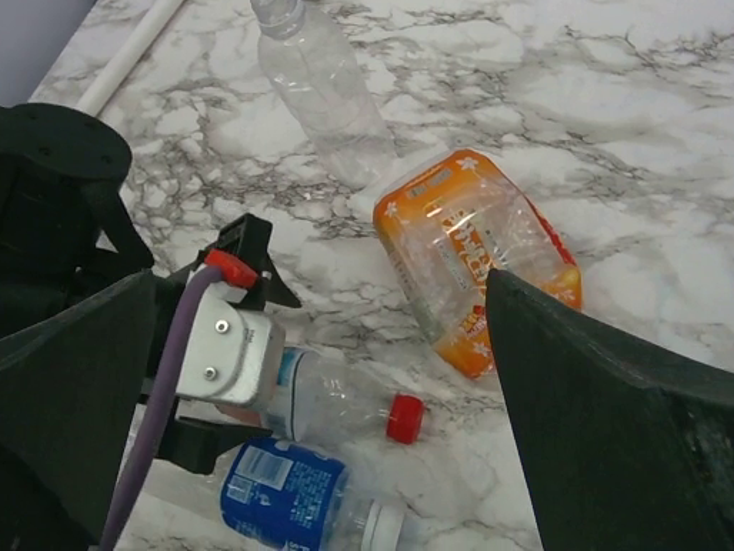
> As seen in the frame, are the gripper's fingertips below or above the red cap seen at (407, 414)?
Above
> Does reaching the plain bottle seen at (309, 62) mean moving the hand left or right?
Left
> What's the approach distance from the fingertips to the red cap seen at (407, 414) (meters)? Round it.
0.06m
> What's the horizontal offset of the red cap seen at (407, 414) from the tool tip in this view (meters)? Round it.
Right by 0.05m
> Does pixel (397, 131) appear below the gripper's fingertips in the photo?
No
